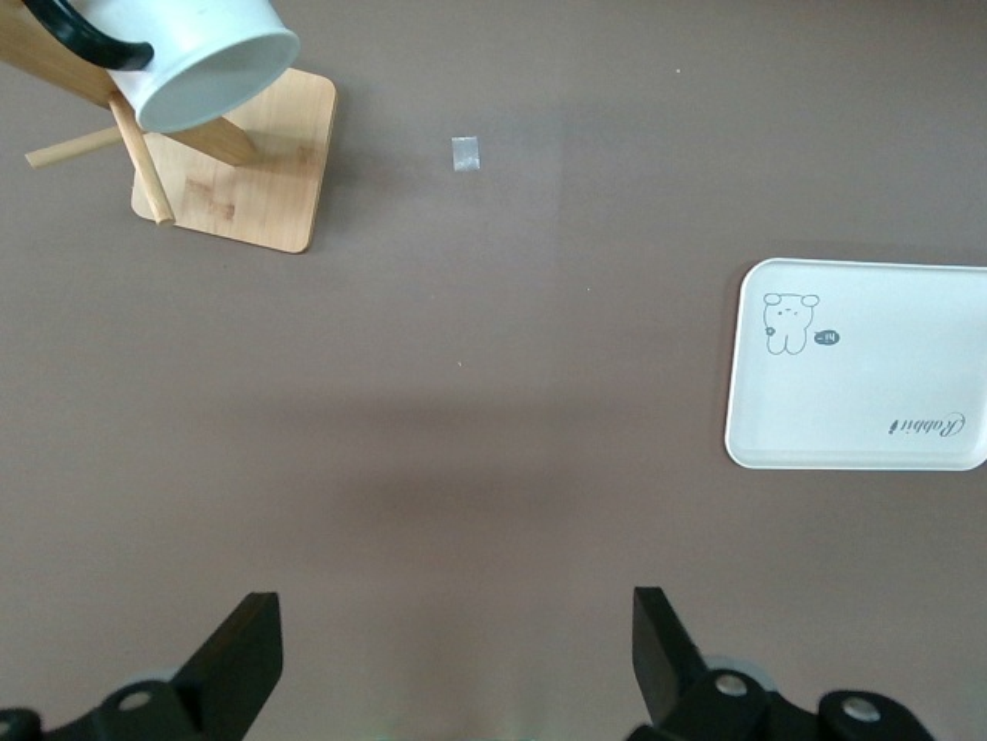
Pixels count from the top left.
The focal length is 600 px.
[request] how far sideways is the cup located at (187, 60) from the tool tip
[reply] Left 13.4 centimeters
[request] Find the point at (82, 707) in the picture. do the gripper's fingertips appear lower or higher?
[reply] Higher
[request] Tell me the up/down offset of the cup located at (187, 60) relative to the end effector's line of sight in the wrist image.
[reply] Up 19.8 centimeters
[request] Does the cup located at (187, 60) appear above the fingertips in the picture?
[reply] Yes
